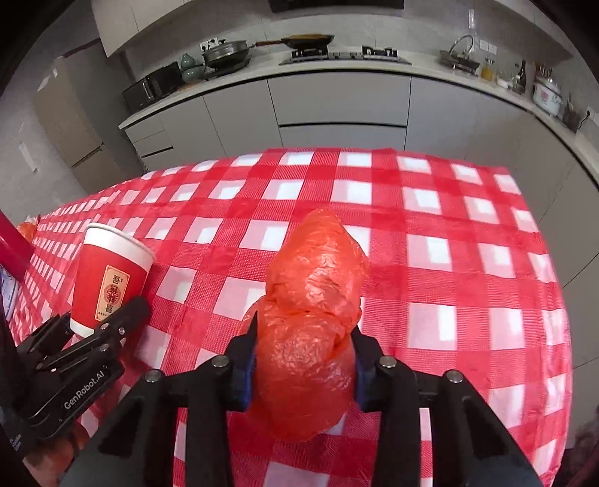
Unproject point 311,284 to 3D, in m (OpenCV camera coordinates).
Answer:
(0.004, 0.011, 0.096)

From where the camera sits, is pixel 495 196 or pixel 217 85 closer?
pixel 495 196

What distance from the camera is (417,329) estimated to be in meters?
0.122

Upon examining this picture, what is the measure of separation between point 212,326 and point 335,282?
9.4 centimetres

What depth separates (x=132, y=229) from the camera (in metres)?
0.221

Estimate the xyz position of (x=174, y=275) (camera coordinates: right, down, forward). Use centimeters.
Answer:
(-10.6, 1.5, 17.1)

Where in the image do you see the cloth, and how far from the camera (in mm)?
(449,262), 141 mm

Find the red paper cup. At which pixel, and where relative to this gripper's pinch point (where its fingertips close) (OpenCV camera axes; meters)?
(108, 279), offset (-0.123, -0.023, -0.023)

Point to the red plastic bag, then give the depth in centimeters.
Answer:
(310,318), 8.8 centimeters

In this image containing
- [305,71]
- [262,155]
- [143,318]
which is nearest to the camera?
[143,318]

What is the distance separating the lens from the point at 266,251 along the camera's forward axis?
0.558 feet

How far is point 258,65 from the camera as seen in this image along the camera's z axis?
3.528 feet

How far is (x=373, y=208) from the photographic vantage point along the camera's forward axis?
0.178 m

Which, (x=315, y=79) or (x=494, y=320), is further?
(x=315, y=79)

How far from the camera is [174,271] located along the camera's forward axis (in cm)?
17.3

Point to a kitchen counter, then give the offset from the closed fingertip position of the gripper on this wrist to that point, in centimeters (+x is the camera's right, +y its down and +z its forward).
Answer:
(337, 64), offset (17.9, -102.5, 73.3)

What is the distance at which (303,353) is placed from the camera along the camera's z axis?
0.080m

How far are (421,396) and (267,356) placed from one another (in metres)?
0.061

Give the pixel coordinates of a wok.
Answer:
[309,40]

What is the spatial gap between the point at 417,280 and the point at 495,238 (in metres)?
0.093

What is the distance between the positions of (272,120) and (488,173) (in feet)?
4.323

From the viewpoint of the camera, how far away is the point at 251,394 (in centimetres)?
7.3
